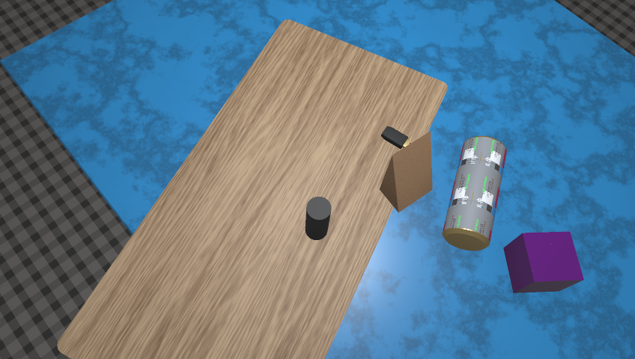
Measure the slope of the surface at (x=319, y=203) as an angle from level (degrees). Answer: 0°
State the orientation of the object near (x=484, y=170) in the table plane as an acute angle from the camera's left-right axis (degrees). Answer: 71°
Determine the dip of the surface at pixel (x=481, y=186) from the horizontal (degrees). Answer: 3°
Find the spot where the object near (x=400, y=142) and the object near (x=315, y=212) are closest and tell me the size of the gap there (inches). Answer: 5.5 inches
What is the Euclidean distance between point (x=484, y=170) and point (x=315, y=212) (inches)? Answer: 8.2 inches
